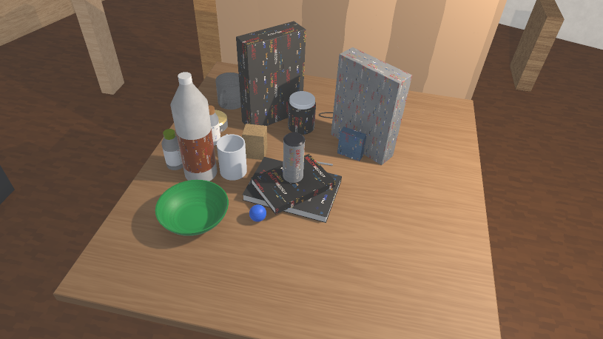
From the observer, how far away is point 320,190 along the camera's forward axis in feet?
3.775

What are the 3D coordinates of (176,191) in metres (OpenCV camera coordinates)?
(-0.318, 0.056, 1.130)

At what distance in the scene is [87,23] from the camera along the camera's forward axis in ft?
8.463

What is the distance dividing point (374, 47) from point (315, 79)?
0.239 m

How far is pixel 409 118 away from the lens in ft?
4.754

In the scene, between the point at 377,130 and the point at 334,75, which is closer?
the point at 377,130

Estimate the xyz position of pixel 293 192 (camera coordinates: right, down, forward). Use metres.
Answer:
(-0.021, 0.058, 1.130)

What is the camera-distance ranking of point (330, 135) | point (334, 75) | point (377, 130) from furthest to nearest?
point (334, 75) > point (330, 135) > point (377, 130)

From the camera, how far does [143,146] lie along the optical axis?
2.565 m

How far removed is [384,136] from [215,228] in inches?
20.22

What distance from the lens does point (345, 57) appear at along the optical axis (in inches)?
45.95

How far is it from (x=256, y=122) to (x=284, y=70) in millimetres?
181

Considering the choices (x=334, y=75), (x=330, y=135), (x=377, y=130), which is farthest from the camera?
(x=334, y=75)

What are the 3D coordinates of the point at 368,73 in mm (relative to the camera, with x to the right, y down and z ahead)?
(173, -249, 1141)

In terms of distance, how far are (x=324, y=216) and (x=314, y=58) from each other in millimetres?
760

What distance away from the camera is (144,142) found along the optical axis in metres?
2.593

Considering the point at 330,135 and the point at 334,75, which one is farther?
the point at 334,75

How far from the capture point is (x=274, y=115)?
138.2 centimetres

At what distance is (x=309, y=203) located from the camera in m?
1.134

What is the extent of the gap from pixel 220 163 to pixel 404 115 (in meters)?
0.641

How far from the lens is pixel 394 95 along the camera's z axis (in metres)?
1.114

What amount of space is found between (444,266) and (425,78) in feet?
2.640
